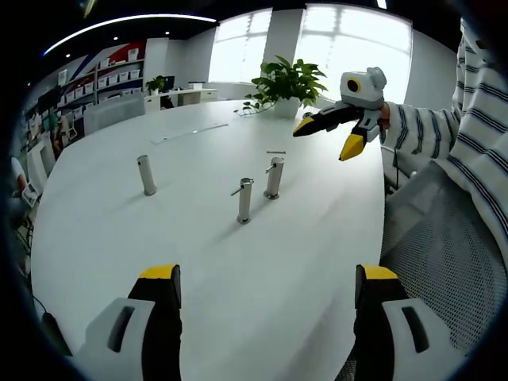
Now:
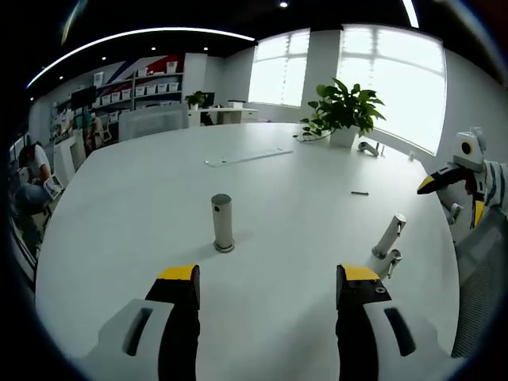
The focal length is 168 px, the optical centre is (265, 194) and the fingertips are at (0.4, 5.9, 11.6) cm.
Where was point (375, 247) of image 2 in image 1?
[266, 190]
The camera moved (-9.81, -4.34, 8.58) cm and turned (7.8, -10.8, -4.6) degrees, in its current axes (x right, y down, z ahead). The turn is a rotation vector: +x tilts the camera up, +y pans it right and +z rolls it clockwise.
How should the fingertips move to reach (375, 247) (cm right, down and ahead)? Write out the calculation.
Same point in image 1: (266, 190)
Lens distortion: too large to triangulate
Estimated depth ≈ 18.9 cm
Right of the camera ≈ 15.4 cm
Down from the camera ≈ 7.4 cm
Offset = (right, down, depth) - fingertips = (15.4, 7.4, 18.9) - (0.4, 5.9, 11.6) = (15.0, 1.5, 7.3) cm
Would the fingertips close on that exact spot? no
